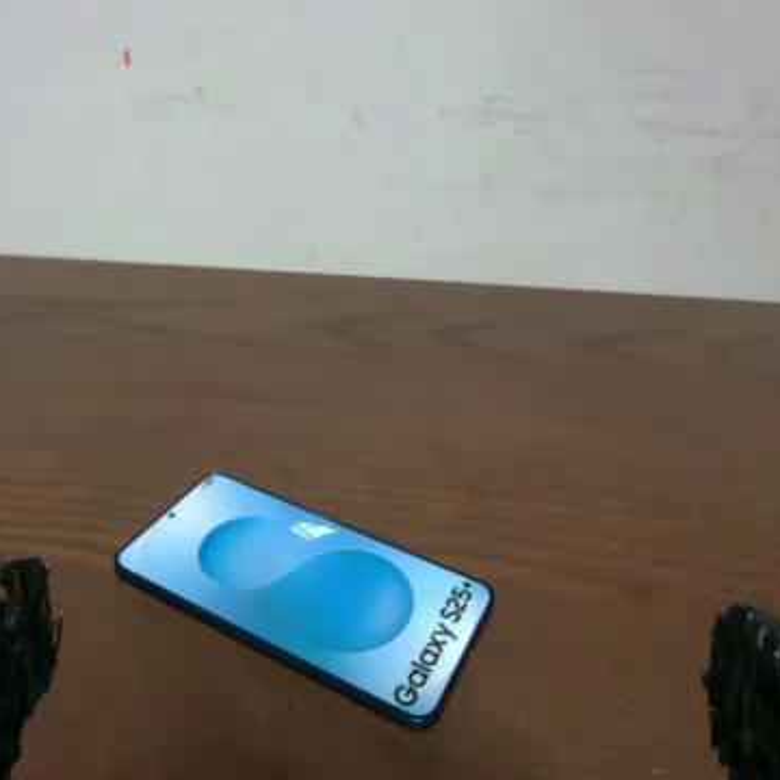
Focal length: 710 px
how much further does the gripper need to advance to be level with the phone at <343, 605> Roughly 0.159m.
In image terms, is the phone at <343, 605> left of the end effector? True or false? True
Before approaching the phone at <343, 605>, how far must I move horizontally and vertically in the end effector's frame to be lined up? Left: 0.015m; down: 0.143m.
